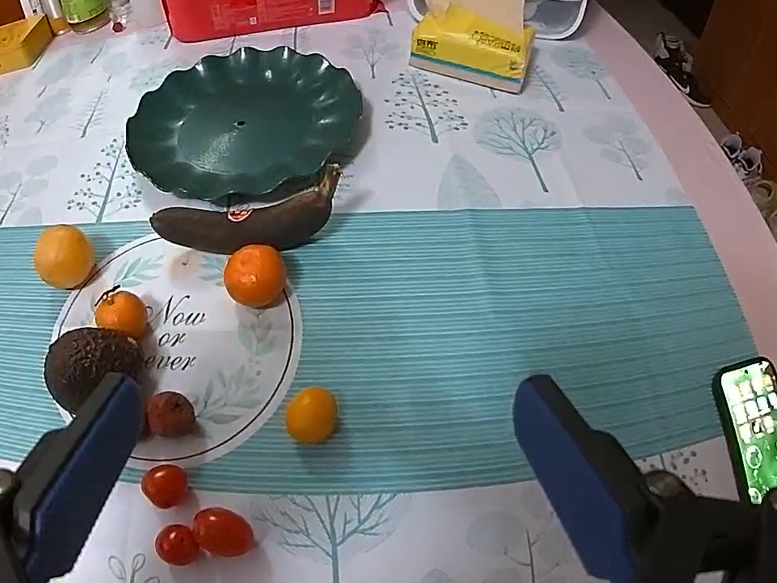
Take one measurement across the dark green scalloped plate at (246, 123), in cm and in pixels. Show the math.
Real size ≈ 23.7 cm
Edge pixels: (127, 153), (360, 93)
Size in the image = √((360 − 127)² + (153 − 93)²) = 241 px
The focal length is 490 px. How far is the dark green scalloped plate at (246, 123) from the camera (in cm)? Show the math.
Distance = focal length × real size ÷ size in the image = 490 × 23.7 ÷ 241 = 48.2 cm
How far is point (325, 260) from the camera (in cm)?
38.6
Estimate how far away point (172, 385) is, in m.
0.32
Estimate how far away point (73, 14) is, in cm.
65.5
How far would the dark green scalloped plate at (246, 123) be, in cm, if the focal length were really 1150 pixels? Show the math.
Distance = focal length × real size ÷ size in the image = 1150 × 23.7 ÷ 241 = 113.1 cm
